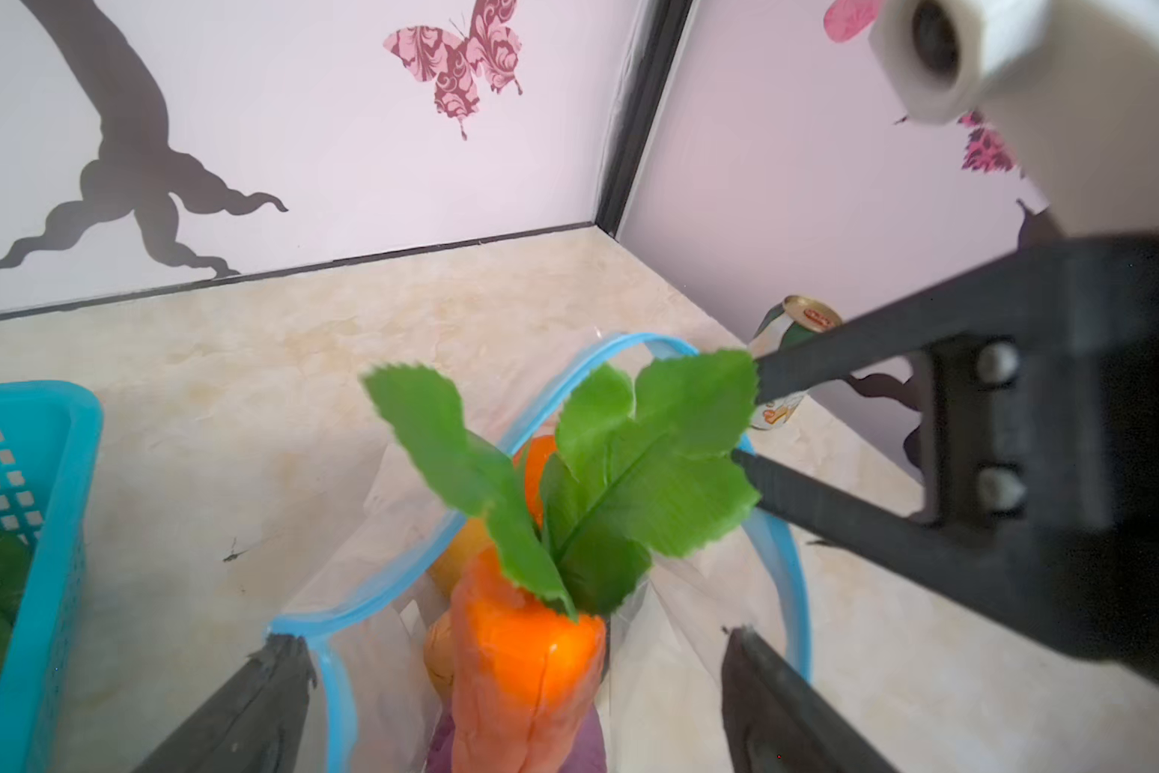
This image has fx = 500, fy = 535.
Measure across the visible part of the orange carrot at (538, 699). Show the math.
Physical size ≈ 3.1 cm
Edges: (452, 698), (593, 701)
Size in the image = √((593 − 452)² + (701 − 698)²) = 141 px
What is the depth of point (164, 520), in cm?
33.2
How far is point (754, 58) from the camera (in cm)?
59.1
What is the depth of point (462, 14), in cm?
54.8
